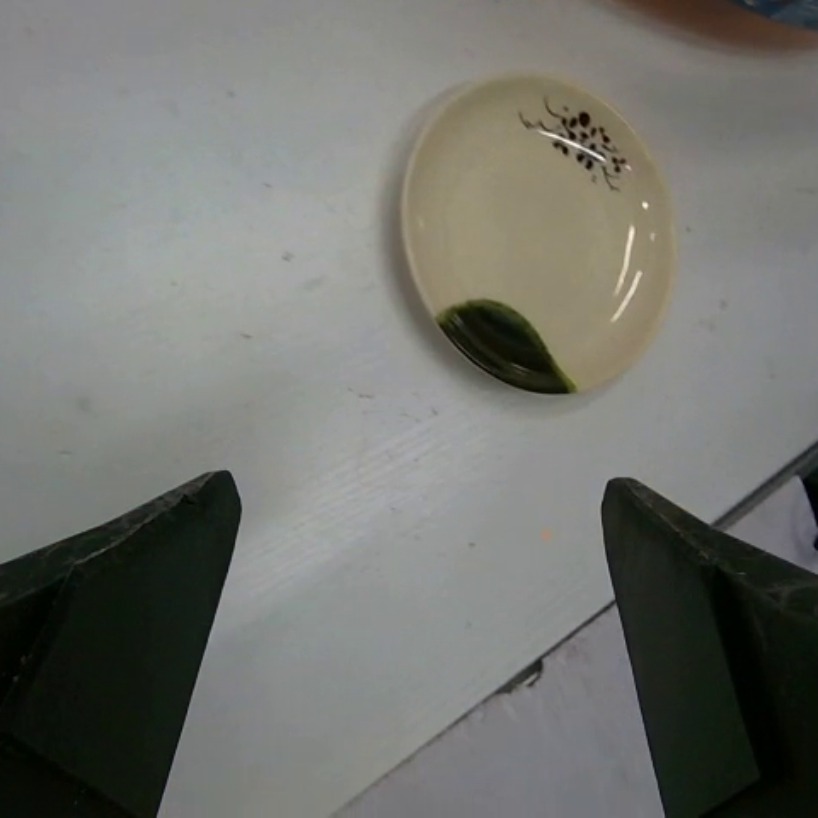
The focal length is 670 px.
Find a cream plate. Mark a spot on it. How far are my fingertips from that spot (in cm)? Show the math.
Where the fingertips would meet: pixel (416, 490), depth ≈ 14.9 cm
Cream plate: pixel (539, 220), depth ≈ 32.9 cm
Ahead = object depth - fingertip depth = 32.9 - 14.9 = 18.0 cm
Right of the fingertips ≈ 5.4 cm
Down from the fingertips ≈ -11.3 cm
Distance = sqrt(ahead^2 + right^2 + down^2) = sqrt(18.0^2 + 5.4^2 + (-11.3)^2) = 21.9 cm
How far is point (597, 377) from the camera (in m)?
0.328
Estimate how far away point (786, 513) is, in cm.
39.8
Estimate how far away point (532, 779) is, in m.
0.329
